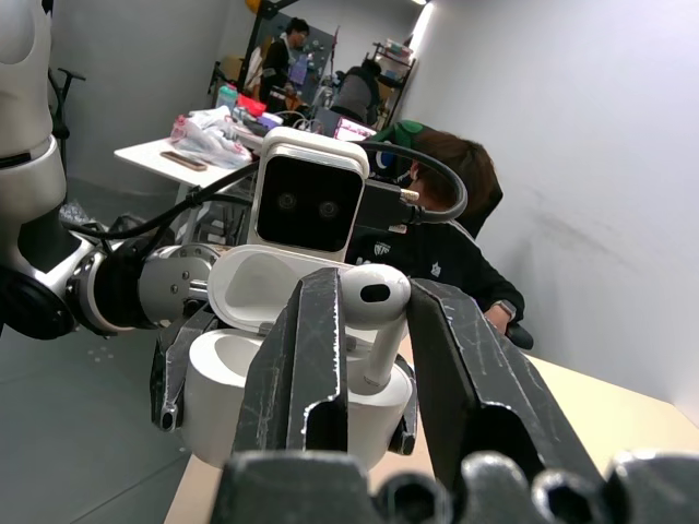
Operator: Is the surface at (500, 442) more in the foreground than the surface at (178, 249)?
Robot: Yes.
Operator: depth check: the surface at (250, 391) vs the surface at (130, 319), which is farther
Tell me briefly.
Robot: The surface at (130, 319) sits farther back.
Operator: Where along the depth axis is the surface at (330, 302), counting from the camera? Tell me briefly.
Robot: Maybe 7.8 cm.
